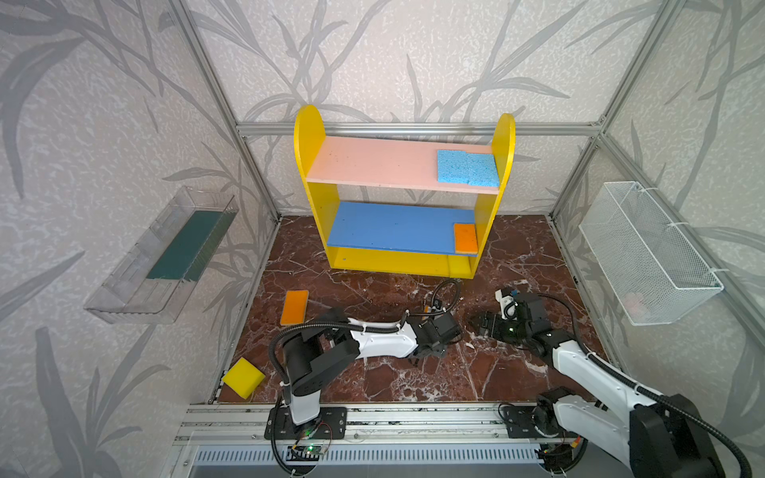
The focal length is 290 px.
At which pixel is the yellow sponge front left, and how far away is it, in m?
(243, 377), 0.808 m
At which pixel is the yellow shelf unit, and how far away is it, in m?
(425, 207), 1.236 m
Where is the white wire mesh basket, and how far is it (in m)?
(658, 275), 0.636 m
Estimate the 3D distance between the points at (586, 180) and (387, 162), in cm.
78.4
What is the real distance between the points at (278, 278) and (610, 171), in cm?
118.7
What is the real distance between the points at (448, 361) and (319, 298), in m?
0.466
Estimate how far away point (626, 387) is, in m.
0.473
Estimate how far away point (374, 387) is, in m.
0.813
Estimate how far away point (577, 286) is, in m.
1.037
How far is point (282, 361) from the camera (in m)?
0.857
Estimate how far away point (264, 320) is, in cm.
94.2
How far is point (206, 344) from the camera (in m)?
0.854
